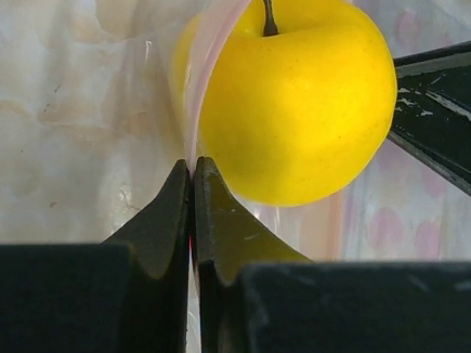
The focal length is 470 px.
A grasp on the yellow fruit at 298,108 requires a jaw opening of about 2.4 inches.
